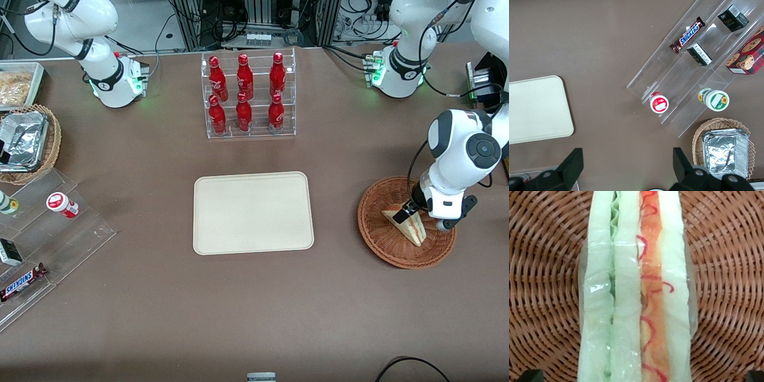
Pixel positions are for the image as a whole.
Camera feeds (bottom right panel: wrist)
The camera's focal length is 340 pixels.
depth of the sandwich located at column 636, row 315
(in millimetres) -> About 148 mm.
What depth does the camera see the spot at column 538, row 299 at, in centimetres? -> 24.8 cm from the camera.
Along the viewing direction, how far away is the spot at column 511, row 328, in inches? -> Estimated at 10.1 in.
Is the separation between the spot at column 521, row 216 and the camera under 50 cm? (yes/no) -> Yes
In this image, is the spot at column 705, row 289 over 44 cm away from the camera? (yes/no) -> No
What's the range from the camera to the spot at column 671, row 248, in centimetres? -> 15.4 cm, roughly.
